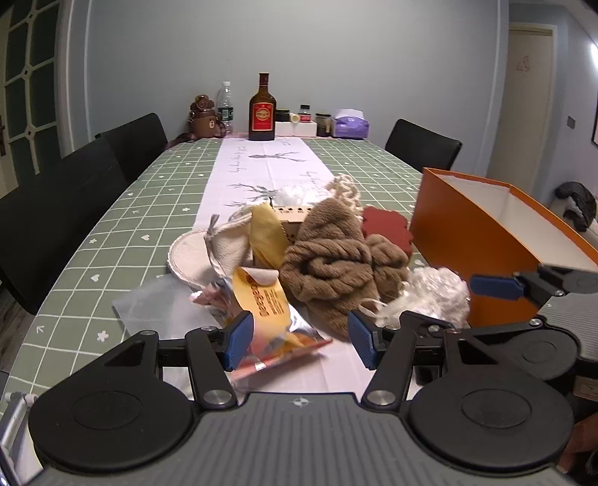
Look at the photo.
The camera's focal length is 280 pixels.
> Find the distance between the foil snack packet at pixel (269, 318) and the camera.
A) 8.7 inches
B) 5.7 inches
A)
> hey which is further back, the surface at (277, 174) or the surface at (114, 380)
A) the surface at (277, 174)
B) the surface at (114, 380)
A)
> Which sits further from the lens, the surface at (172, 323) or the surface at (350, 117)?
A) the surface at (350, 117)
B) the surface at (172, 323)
A)
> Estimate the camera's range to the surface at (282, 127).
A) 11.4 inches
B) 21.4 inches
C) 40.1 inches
C)
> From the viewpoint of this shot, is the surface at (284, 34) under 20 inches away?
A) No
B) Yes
A)
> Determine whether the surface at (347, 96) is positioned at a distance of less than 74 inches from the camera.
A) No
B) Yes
B)
